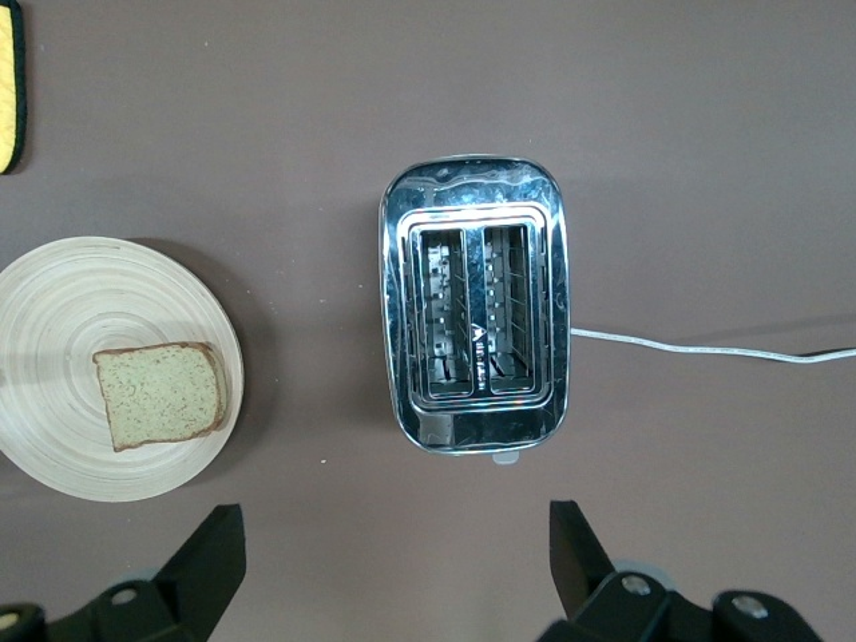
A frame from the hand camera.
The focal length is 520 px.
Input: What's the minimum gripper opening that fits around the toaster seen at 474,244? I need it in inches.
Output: Approx. 6.1 inches.
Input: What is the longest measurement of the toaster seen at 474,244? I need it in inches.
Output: Approx. 9.8 inches.
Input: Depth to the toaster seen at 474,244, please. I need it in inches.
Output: Approx. 16.6 inches.
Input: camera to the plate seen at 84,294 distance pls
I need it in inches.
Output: Approx. 22.7 inches.
